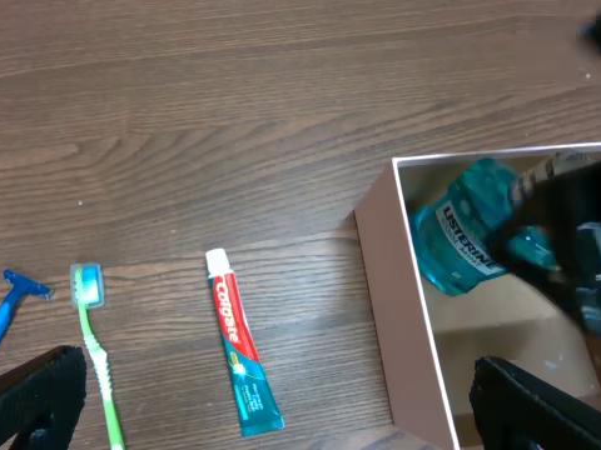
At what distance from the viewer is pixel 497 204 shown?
248 mm

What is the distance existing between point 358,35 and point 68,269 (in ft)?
1.22

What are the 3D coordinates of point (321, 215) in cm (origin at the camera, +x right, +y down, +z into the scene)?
(1.8, -0.8, 37.1)

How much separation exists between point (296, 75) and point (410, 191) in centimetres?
17.4

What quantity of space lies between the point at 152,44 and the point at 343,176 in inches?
9.39

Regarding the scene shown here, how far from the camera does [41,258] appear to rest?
32.6cm

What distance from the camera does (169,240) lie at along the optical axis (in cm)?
34.5

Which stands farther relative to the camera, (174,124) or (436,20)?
(436,20)

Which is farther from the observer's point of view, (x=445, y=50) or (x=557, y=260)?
(x=445, y=50)

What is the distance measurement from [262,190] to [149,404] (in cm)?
19.9

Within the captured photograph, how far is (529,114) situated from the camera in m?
0.44

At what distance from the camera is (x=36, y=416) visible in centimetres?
7.5

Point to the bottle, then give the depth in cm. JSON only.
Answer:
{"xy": [461, 238], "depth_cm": 27.0}

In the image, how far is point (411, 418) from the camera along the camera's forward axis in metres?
0.28

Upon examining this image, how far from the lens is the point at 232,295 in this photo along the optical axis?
0.32 metres

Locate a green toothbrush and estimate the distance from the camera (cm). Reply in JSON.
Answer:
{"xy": [97, 356], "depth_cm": 30.4}

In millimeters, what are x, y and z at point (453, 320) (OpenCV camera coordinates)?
(131, 82, 355)

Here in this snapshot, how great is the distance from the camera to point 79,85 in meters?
0.38

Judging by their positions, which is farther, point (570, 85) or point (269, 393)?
point (570, 85)
